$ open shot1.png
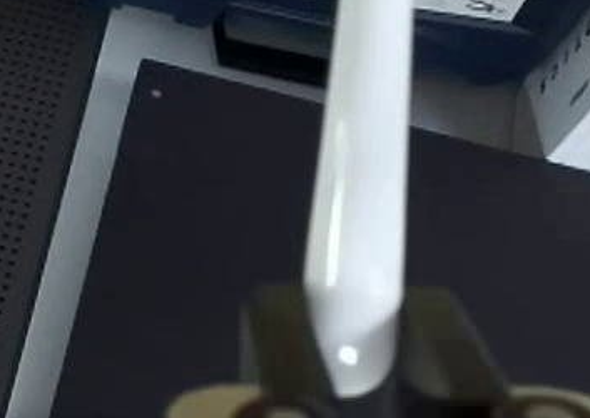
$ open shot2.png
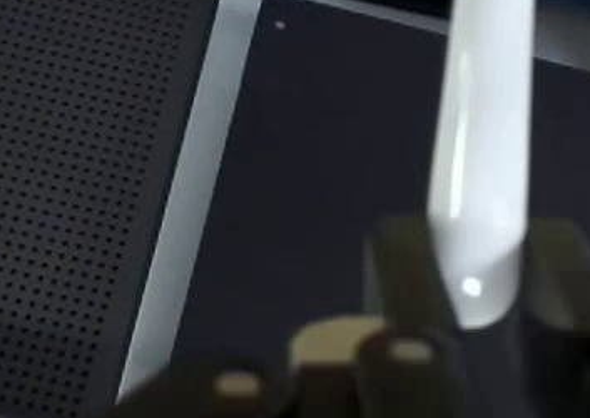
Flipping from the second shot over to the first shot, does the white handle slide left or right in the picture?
left
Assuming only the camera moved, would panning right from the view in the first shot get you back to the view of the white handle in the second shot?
no
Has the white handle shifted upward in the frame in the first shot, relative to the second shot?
no
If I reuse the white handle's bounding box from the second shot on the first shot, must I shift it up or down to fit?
down
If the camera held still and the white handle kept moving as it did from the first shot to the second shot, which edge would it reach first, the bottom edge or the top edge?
the top edge
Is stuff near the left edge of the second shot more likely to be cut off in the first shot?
yes
